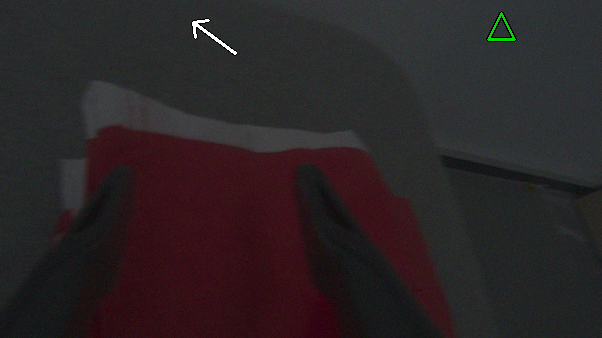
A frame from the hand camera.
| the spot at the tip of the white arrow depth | 302 mm |
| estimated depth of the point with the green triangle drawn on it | 554 mm |
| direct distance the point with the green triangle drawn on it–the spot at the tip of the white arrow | 422 mm |
